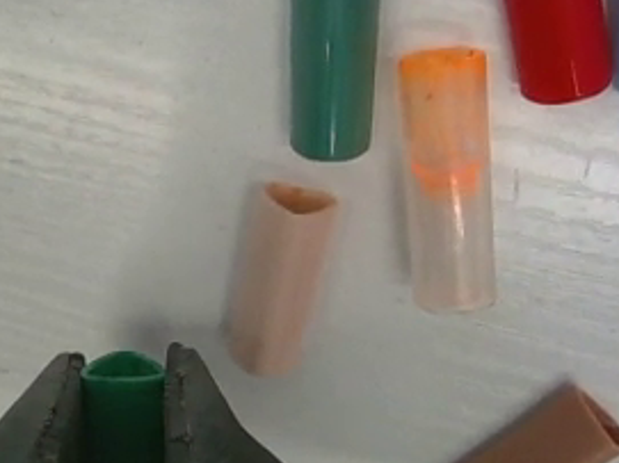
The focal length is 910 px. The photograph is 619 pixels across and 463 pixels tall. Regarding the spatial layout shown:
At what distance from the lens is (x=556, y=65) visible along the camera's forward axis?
0.131m

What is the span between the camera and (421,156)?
0.139m

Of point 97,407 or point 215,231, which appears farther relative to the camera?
point 215,231

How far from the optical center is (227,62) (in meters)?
0.139

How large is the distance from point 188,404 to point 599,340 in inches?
2.95

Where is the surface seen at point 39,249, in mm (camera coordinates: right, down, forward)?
(-47, 3, 152)

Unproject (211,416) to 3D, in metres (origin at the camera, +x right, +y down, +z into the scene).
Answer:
(-0.012, 0.023, 0.110)

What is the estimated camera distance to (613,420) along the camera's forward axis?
159 millimetres

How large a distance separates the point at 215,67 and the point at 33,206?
40 millimetres

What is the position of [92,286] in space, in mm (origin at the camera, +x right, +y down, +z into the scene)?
(-38, 10, 154)

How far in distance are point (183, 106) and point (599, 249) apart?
6.9cm

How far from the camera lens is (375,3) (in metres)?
0.131

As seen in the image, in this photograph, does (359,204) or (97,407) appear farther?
(359,204)

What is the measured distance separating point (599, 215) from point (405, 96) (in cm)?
3.7

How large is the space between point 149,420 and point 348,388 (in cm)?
4.3

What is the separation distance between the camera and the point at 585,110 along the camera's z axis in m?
0.141

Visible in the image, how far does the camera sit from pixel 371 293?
0.153 m

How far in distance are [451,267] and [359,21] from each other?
4.3 cm

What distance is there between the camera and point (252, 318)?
154 millimetres

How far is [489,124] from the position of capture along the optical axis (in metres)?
0.139
